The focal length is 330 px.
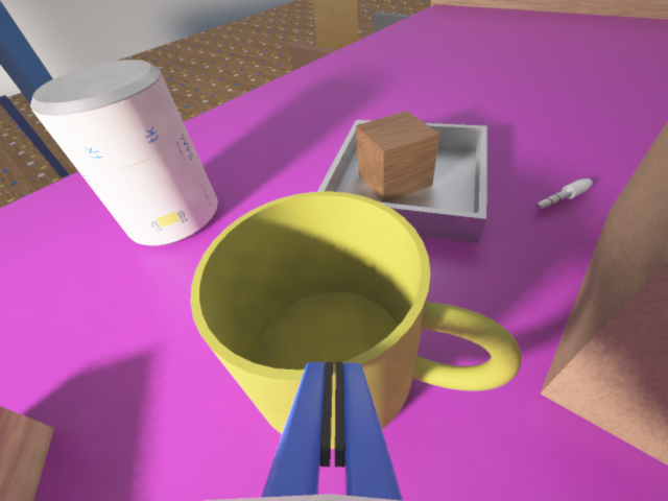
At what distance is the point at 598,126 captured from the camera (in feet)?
1.016

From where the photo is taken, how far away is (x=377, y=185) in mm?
260

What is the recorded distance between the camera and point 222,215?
27.5cm

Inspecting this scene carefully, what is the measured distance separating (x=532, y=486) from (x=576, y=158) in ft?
0.848

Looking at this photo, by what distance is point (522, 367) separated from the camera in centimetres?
16.7

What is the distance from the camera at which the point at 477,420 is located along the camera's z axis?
15.3cm

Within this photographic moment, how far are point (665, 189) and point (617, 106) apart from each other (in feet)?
0.948

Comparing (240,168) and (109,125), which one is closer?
(109,125)

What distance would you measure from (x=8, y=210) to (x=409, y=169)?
14.49 inches

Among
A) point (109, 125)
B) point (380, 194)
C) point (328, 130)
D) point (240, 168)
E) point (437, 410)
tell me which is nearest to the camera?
point (437, 410)

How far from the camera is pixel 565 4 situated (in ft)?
1.806

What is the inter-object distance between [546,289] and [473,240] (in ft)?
0.170

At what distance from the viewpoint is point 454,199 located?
0.255 meters

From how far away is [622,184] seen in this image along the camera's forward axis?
0.252 metres

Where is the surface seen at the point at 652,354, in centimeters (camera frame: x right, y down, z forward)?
(10.3, 3.4, 10.8)

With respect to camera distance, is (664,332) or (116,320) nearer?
(664,332)

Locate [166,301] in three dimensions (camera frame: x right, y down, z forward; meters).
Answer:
(-0.110, 0.033, 0.219)
